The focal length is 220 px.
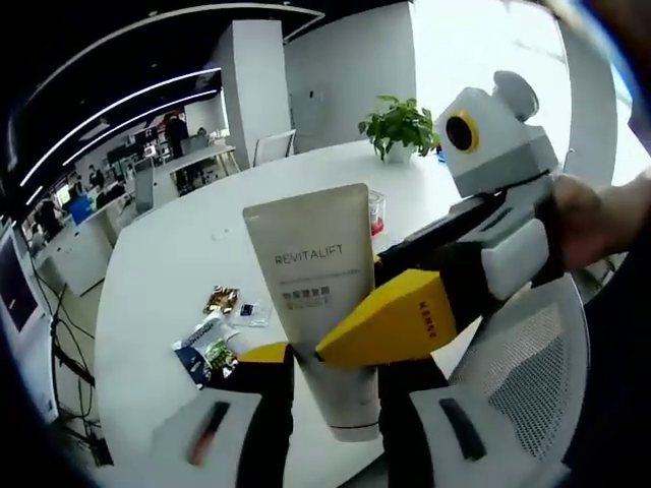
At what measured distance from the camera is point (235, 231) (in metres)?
0.551

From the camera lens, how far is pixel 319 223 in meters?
0.088

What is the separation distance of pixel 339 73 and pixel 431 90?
4.605ft

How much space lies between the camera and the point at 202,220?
0.632 meters

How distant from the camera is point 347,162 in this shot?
3.328 feet

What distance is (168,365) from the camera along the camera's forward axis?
0.237 metres

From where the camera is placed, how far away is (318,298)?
0.301 feet

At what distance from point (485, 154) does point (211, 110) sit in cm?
612.7

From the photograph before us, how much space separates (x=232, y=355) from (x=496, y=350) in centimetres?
39.1

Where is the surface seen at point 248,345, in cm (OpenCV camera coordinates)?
(-11.1, 14.0, 25.8)

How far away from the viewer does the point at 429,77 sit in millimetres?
1677

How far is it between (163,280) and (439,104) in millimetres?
2712

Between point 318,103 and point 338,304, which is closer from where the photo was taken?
point 338,304

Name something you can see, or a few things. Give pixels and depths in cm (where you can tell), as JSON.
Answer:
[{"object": "round white table", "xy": [173, 254], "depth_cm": 48.8}, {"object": "potted plant", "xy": [397, 124], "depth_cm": 80.9}, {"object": "small gold packet", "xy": [219, 299], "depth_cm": 35.7}, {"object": "mesh chair", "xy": [529, 356]}, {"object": "cream tube marked REVITALIFT", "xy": [310, 264], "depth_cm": 9.0}]

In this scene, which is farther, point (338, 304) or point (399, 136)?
point (399, 136)

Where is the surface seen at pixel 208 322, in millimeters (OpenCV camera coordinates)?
(-211, 137, 312)

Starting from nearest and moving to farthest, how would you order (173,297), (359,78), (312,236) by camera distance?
(312,236) → (173,297) → (359,78)

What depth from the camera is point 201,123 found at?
4.118 meters
